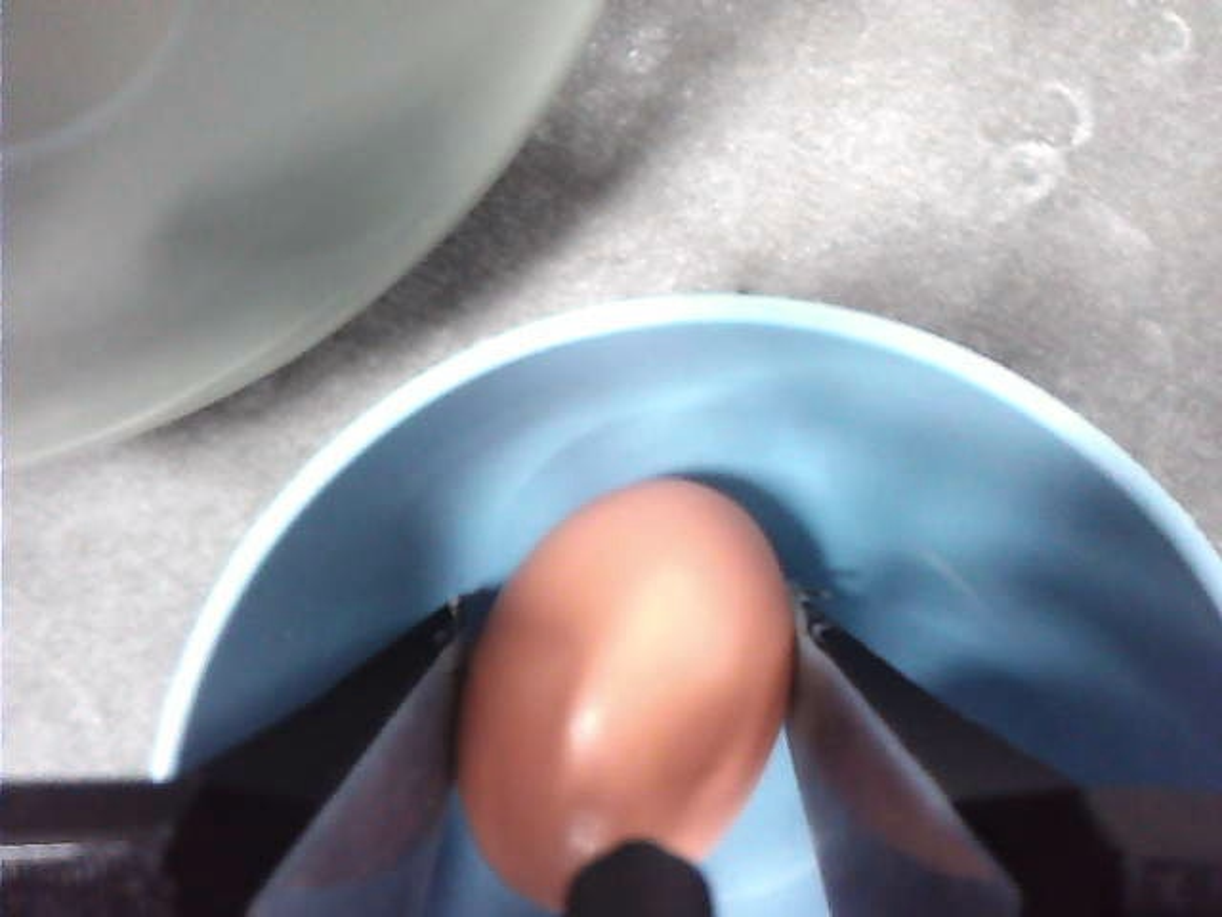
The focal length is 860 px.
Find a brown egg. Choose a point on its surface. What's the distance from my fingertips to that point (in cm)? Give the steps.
Where the fingertips would meet: at (625, 622), depth ≈ 13.4 cm
Brown egg: at (625, 696), depth ≈ 10.1 cm
Forward = object depth - fingertip depth = 10.1 - 13.4 = -3.3 cm
Right of the fingertips ≈ 0.0 cm
Down from the fingertips ≈ 0.2 cm
Straight-line distance = √(forward² + right² + down²) = √((-3.3)² + 0.0² + 0.2²) = 3.3 cm
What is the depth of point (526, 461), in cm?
12.2
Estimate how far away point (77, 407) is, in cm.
11.0
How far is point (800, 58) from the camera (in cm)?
15.7
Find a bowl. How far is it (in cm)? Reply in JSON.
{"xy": [986, 539], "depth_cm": 11.3}
